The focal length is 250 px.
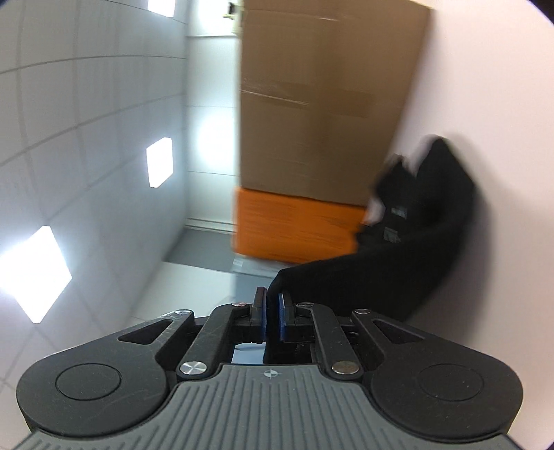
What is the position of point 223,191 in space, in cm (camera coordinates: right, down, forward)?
(-71.5, -61.6, 413.9)

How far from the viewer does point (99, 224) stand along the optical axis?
7.878 feet

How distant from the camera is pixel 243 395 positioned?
47mm

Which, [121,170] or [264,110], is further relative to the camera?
[121,170]

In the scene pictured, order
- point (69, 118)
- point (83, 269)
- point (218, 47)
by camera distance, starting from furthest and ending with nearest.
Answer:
point (218, 47) → point (83, 269) → point (69, 118)

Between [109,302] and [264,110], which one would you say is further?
[109,302]

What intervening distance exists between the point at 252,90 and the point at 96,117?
8.378 ft

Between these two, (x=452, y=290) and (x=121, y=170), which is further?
(x=121, y=170)

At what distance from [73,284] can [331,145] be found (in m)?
2.743

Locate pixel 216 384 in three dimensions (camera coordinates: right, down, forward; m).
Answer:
(-0.012, 0.035, 0.050)

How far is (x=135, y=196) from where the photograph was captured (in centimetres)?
297.3

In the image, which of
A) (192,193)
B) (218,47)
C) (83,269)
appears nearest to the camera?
(83,269)

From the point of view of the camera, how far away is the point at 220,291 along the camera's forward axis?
3.627 m

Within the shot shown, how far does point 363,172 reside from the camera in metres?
0.447

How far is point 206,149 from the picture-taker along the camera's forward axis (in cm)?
378.2

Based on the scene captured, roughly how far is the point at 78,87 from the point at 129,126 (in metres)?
0.963

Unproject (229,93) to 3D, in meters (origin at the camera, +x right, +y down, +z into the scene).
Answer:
(-0.541, -1.926, 3.255)

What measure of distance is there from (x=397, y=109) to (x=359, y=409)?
0.428 m

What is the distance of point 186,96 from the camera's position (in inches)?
132.52

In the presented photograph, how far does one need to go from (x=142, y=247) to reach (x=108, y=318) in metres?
1.123

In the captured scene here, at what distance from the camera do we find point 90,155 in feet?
6.794

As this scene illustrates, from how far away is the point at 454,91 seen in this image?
0.748 feet

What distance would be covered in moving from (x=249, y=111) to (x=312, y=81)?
0.115m
